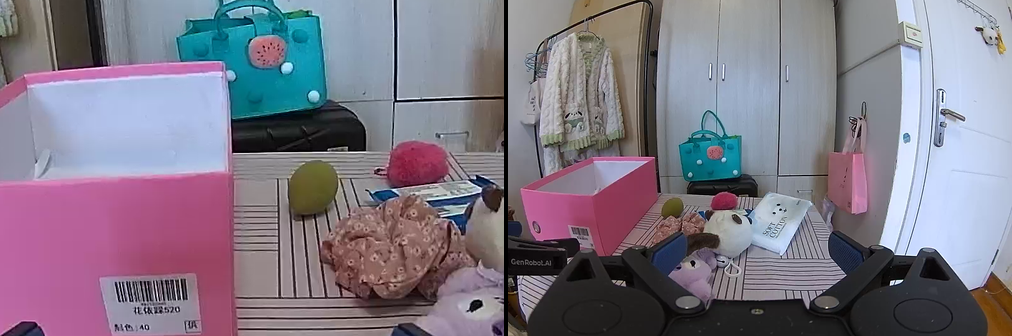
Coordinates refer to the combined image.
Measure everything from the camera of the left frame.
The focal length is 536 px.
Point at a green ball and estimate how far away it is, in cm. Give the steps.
Location: (312, 186)
Endpoints: (313, 160), (313, 216)
Span in the image = 216 - 160 = 56 px
Actual span ≈ 4.7 cm
Depth = focal length * actual span / span in the image = 536 * 4.7 / 56 = 45.0 cm
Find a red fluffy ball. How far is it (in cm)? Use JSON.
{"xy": [418, 161], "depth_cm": 46.4}
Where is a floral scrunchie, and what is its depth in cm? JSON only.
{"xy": [388, 250], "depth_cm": 32.4}
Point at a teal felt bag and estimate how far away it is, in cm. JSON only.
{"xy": [253, 63], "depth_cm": 106.1}
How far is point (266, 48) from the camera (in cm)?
104.0
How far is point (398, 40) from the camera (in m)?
1.238
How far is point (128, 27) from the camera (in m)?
1.211
